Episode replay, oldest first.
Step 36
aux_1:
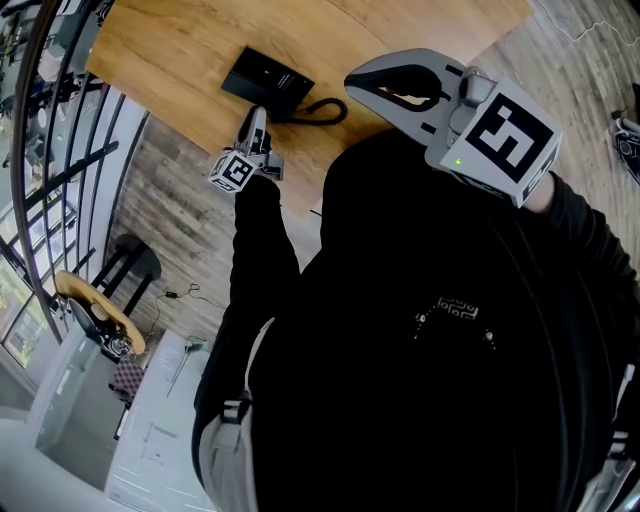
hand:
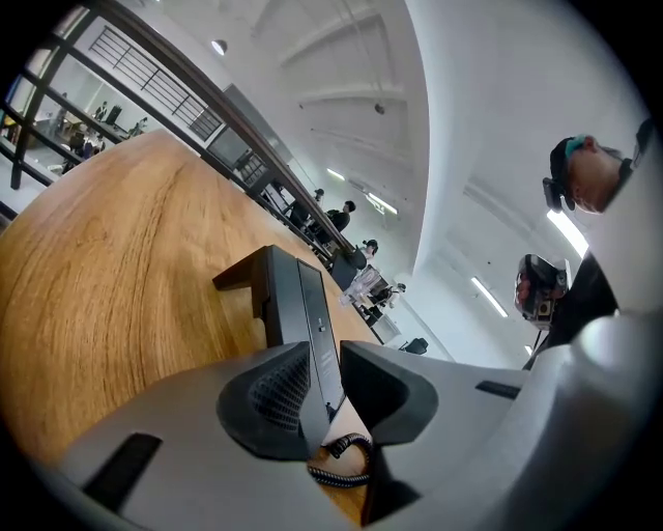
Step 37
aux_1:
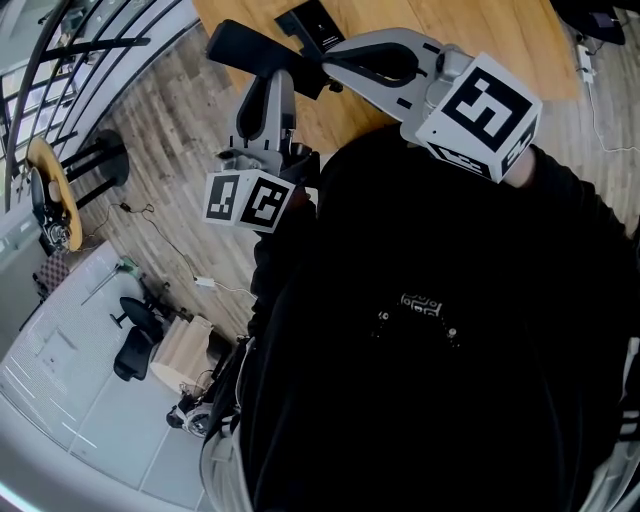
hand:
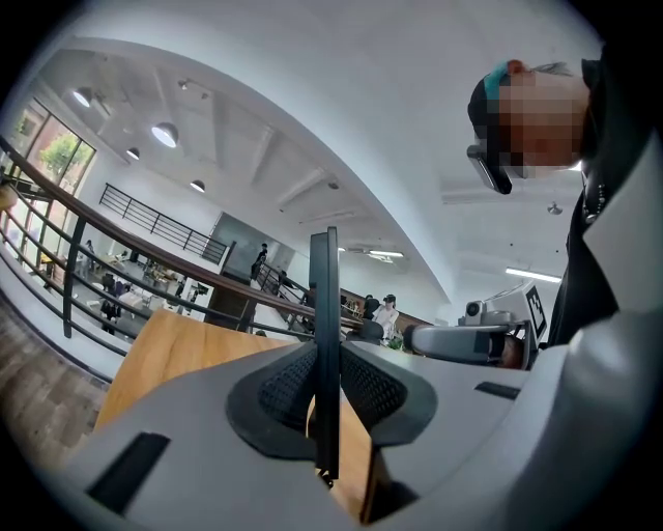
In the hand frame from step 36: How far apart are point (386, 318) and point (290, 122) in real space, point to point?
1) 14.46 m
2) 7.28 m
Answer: 2)
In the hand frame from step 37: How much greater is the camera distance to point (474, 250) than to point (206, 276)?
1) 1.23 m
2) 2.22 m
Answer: 2)
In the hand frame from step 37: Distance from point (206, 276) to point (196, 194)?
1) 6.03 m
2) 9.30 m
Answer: 1)
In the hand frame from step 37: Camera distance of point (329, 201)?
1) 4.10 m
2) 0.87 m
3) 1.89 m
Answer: 1)
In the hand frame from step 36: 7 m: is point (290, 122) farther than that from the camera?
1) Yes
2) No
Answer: 2)
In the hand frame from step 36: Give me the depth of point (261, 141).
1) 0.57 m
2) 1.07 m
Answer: 1)
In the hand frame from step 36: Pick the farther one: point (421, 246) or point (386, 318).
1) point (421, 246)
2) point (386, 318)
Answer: 2)
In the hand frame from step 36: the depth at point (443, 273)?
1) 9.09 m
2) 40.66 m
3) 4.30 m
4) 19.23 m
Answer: 3)
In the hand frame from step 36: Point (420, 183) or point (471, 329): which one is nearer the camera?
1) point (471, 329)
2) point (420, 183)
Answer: 2)
